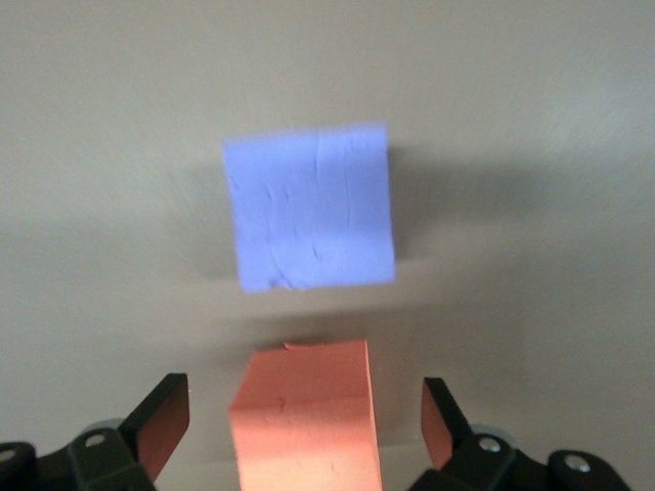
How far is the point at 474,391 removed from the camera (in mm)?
222

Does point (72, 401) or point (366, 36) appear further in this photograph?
point (72, 401)

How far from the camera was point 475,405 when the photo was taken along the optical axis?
0.734ft

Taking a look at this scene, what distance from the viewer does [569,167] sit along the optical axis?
0.20 m

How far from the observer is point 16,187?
207 millimetres

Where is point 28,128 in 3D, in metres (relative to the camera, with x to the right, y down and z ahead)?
(-0.155, -0.062, 0.202)

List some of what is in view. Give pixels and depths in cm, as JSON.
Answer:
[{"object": "orange block", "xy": [301, 440], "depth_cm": 16.0}, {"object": "purple-blue cube", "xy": [311, 210], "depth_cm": 14.8}]

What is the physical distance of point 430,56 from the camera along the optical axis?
194mm

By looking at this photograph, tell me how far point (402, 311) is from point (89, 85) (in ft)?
0.65

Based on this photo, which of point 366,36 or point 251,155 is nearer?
point 251,155

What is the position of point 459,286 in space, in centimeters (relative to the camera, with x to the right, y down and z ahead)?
(6.9, 2.0, 21.3)

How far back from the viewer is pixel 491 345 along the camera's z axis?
21.8cm

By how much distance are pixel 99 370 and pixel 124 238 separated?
7.9 cm

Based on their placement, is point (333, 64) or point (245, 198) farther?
point (333, 64)

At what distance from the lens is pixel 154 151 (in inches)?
8.01

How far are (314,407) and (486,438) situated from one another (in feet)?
0.24

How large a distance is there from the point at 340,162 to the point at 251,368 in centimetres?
11.4

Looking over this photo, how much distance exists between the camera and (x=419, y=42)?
0.631ft
